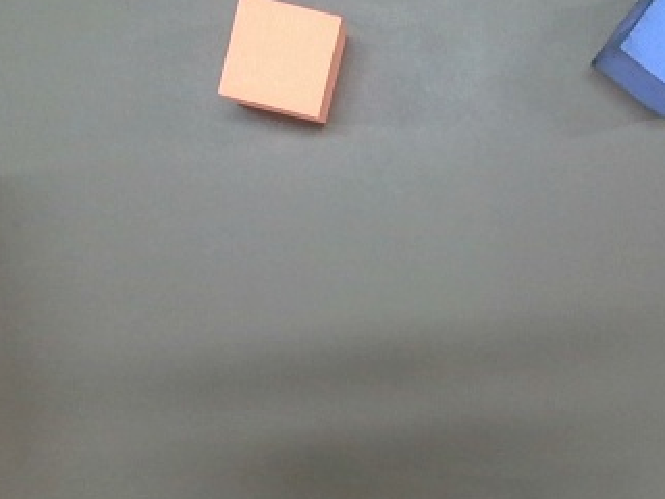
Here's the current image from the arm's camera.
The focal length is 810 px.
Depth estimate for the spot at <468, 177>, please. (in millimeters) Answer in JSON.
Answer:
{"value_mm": 521}
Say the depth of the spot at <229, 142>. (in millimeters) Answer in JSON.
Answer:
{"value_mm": 527}
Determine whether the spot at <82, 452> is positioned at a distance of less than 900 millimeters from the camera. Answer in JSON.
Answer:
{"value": true}
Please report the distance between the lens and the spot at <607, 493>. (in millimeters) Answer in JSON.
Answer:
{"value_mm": 535}
